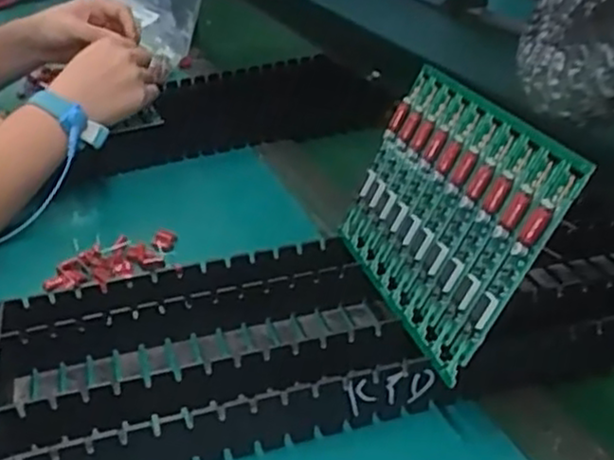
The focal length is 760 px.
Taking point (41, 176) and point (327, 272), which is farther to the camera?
point (41, 176)

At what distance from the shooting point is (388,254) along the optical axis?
44.3 centimetres

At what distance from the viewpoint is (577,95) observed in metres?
0.582

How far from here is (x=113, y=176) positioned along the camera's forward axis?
665mm

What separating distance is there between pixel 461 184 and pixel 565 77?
0.775ft

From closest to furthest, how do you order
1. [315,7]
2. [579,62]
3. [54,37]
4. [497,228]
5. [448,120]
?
[497,228] → [448,120] → [579,62] → [54,37] → [315,7]

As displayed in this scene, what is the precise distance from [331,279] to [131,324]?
0.399 feet

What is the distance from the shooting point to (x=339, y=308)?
18.57 inches

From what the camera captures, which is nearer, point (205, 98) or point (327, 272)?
point (327, 272)

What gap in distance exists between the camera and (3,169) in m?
0.593

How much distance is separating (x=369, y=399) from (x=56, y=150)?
360 mm

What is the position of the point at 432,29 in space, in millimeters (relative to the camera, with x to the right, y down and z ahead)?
(202, -323, 1235)

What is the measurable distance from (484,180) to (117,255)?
10.61 inches

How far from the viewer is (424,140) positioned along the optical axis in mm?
439

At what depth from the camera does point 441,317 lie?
0.385 m

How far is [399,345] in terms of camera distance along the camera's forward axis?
0.396 metres

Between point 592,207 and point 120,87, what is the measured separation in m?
0.396

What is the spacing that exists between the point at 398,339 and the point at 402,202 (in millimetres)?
83

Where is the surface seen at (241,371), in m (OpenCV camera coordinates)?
(-0.034, 0.074, 0.392)

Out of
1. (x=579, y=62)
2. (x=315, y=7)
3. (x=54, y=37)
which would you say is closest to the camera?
(x=579, y=62)

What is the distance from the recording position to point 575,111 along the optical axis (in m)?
0.592

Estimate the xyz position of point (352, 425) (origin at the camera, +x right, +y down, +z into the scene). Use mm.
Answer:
(23, 99, 386)
